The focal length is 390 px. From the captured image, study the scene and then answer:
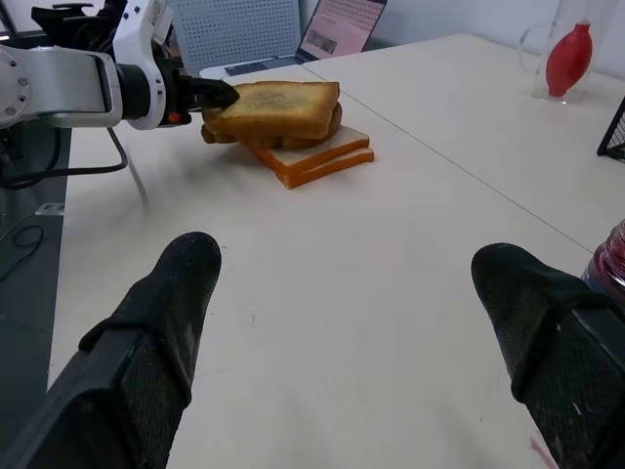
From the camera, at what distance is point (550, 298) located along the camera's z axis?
7.1 cm

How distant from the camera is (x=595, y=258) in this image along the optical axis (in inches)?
8.50

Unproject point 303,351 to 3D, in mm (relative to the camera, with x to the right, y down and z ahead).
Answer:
(-4, 74, 246)

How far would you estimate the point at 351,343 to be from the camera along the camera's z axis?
0.248 m

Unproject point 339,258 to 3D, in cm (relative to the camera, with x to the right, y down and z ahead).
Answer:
(2.4, 1.9, 31.1)

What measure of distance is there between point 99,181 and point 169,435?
1.380ft

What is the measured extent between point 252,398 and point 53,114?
267 millimetres

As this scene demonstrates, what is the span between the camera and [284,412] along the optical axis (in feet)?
0.707

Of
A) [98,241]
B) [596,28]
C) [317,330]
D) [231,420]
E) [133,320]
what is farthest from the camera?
[596,28]

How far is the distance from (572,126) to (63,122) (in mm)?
556

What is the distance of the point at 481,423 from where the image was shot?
206mm

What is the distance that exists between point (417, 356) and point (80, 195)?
0.369 m

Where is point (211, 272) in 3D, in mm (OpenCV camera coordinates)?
(-24, 9, 96)

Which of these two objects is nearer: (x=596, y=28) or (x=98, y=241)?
(x=98, y=241)

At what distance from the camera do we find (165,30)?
382mm

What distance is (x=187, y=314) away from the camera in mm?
80

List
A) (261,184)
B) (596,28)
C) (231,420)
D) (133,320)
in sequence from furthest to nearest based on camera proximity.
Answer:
(596,28) > (261,184) > (231,420) > (133,320)

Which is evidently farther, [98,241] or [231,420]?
[98,241]

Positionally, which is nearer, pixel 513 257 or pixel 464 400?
pixel 513 257

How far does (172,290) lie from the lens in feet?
0.246

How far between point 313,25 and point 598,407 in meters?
1.294

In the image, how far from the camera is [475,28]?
0.806 metres

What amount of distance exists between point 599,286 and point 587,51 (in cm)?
44.3
